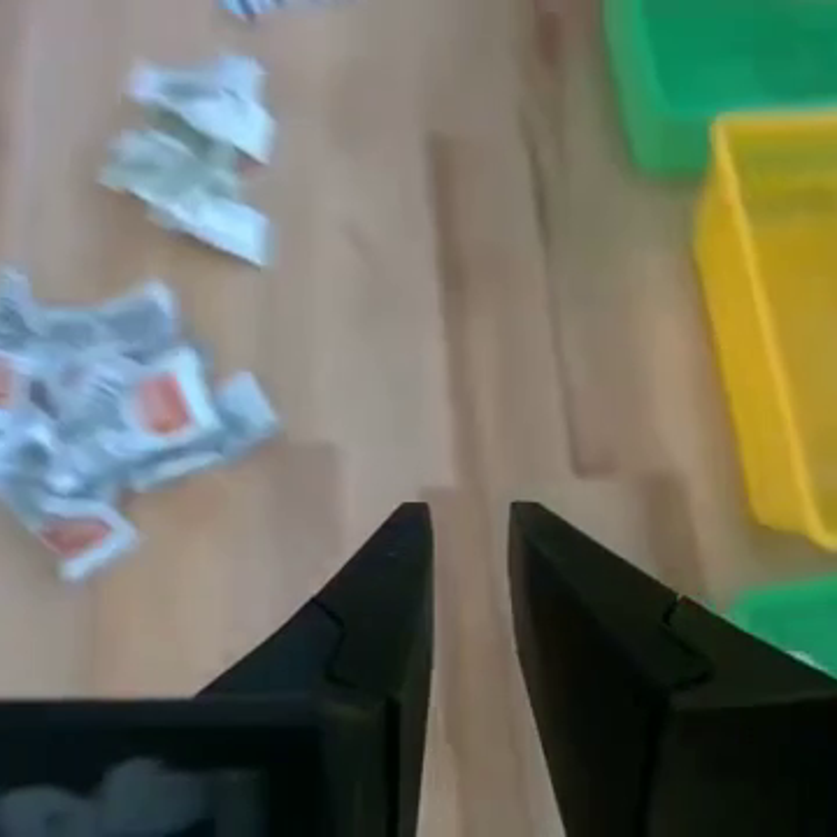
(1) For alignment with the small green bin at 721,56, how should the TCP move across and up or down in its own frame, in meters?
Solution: Right by 0.128m, up by 0.087m
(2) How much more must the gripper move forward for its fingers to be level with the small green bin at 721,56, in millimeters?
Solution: 282mm
